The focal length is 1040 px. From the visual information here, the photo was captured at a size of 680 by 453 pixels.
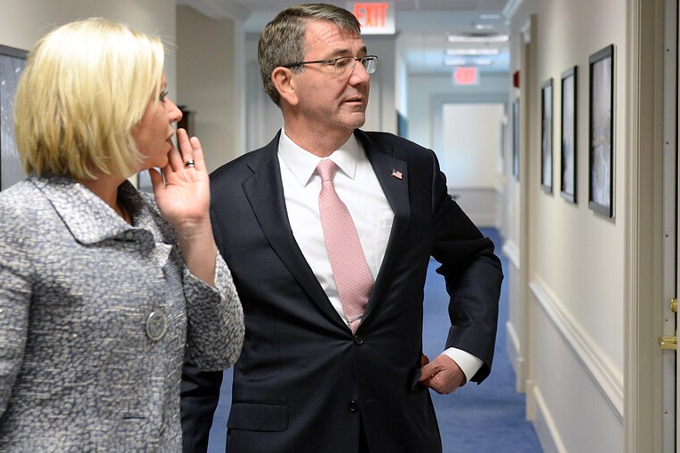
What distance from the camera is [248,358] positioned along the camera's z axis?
212cm

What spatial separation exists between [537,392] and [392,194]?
15.1ft

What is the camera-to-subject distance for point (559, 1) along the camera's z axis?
5545 millimetres

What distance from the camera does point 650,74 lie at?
3248mm

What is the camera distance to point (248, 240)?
2.12 m

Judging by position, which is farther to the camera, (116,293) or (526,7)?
(526,7)

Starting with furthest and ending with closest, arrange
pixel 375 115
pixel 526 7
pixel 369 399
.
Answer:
pixel 375 115
pixel 526 7
pixel 369 399

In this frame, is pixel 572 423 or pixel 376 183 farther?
pixel 572 423

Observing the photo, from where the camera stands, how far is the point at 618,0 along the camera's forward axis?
368cm

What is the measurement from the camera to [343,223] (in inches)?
84.5

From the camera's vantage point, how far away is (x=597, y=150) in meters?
4.09

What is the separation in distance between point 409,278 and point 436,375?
214mm

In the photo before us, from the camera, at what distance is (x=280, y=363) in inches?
82.4

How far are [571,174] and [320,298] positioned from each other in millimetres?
3125

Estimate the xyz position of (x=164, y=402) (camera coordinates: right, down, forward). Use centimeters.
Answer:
(-26, 26, 151)

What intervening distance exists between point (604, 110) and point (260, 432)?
2305mm

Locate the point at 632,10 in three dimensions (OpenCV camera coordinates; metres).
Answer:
(0.93, -0.68, 3.32)

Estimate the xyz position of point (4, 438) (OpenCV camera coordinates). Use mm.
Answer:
(-450, 284, 1384)

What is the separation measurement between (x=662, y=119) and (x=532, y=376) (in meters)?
3.83

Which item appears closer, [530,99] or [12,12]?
[12,12]

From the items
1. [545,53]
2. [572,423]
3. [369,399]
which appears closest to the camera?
[369,399]

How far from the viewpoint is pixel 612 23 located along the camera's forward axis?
3811 millimetres

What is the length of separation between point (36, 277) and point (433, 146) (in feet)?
68.7
